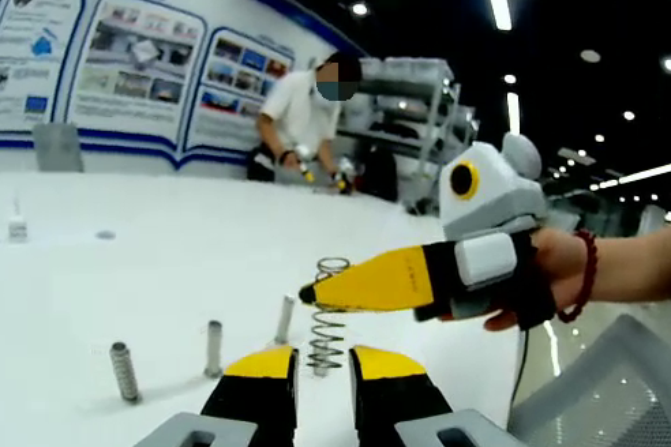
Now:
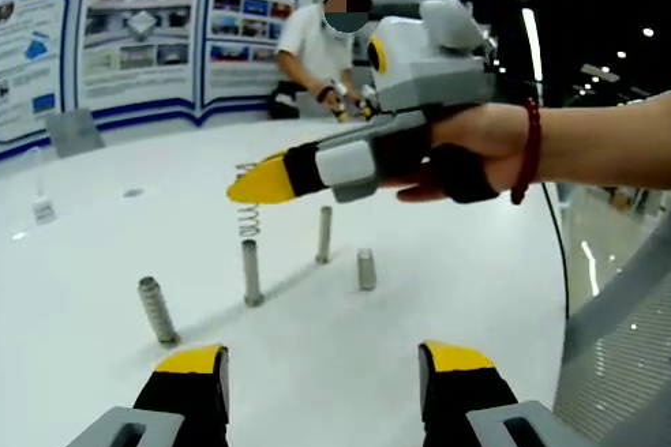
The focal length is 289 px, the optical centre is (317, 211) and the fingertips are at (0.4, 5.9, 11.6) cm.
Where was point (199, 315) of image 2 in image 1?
[161, 378]
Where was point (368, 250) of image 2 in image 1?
[324, 338]
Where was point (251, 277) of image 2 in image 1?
[213, 352]
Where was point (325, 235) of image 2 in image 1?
[285, 320]
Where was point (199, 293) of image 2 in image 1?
[161, 358]
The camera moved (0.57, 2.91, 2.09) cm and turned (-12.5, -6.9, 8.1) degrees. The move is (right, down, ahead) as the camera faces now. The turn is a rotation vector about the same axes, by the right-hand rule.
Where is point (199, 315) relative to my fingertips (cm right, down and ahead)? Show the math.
Match in image 1: (161, 378)
Lens distortion: too large to triangulate
Estimated depth ≈ 21.0 cm
Right of the camera ≈ -9.6 cm
Down from the camera ≈ 8.5 cm
Offset = (right, down, depth) - fingertips = (-9.6, 8.5, 21.0) - (0.4, 5.9, 11.6) = (-10.0, 2.6, 9.4) cm
Between the fingers? no
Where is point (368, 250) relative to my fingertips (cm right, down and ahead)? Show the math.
Match in image 1: (324, 338)
Lens distortion: too large to triangulate
Estimated depth ≈ 29.4 cm
Right of the camera = (x - centre x) * depth / focal length = (368 - 317) * 29.4 / 289 = 5.2 cm
Down from the camera = (y - centre y) * depth / focal length = (250 - 211) * 29.4 / 289 = 4.0 cm
Offset = (right, down, depth) - fingertips = (5.2, 4.0, 29.4) - (0.4, 5.9, 11.6) = (4.8, -1.9, 17.8) cm
Between the fingers? no
